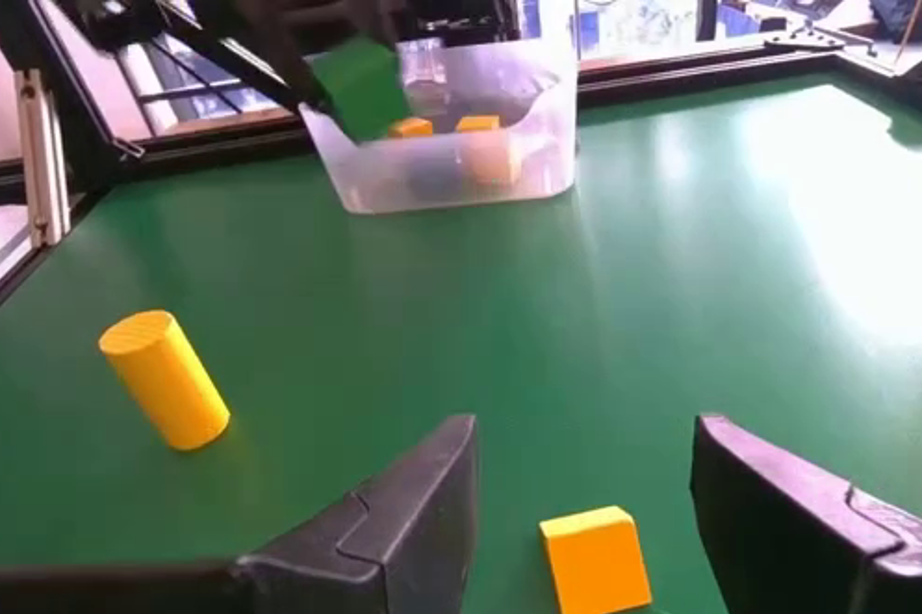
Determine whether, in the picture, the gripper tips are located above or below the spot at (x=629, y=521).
Above
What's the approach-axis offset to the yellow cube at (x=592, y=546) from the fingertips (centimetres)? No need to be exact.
7
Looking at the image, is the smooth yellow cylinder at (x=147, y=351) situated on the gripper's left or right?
left
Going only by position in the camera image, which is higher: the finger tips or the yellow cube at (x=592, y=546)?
The finger tips
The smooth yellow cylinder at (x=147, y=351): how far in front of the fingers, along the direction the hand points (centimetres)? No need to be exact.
13
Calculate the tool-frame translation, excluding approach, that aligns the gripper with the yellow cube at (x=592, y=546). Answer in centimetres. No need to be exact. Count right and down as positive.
1, 8
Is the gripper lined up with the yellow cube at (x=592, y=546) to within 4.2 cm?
No
